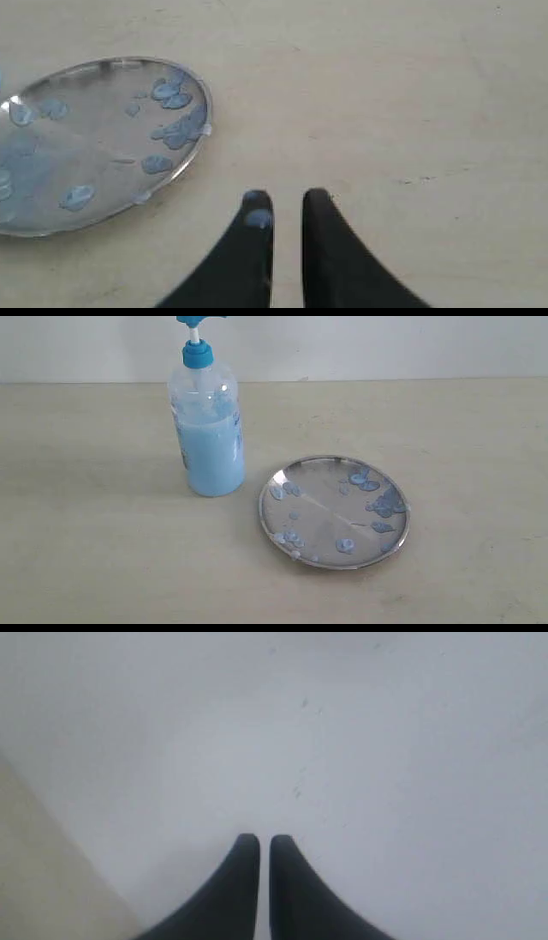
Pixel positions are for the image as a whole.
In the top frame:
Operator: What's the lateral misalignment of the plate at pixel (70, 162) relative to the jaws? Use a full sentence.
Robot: The horizontal offset in the image from the tool tip to the plate at pixel (70, 162) is 163 millimetres to the left.
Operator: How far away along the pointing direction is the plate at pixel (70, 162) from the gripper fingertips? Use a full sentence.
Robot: The axial distance from the jaws to the plate at pixel (70, 162) is 236 millimetres.
